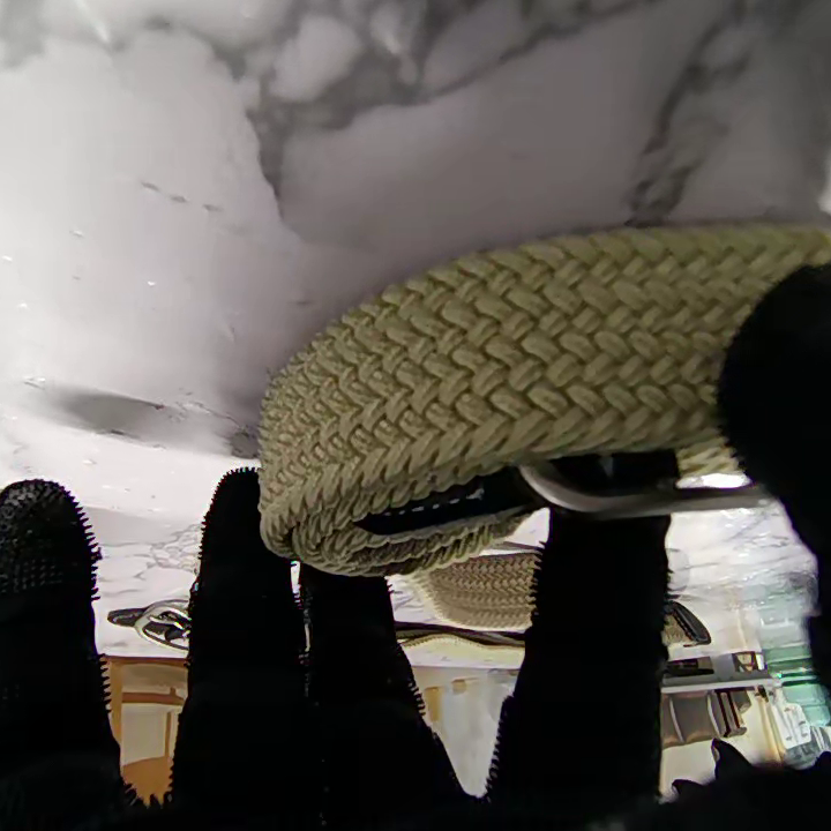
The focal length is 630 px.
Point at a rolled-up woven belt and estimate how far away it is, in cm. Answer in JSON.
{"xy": [537, 356], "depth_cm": 8.2}
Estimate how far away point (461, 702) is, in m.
1.24
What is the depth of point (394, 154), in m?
0.08
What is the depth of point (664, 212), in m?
0.10
